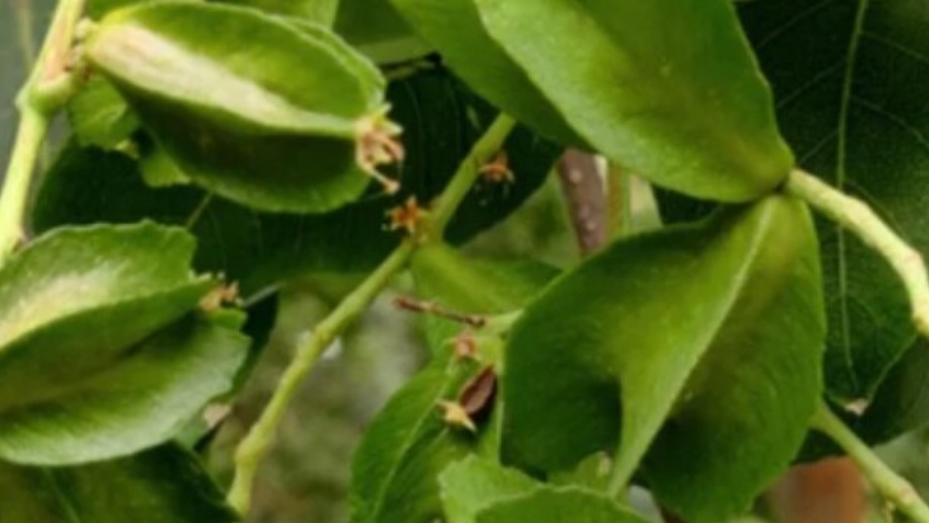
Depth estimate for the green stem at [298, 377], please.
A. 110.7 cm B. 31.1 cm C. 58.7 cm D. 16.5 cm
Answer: B
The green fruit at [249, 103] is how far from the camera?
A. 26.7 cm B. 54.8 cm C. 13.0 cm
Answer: A
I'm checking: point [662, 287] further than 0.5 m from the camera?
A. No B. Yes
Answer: A
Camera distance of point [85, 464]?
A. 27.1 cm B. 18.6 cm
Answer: A
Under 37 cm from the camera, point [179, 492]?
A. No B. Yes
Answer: B
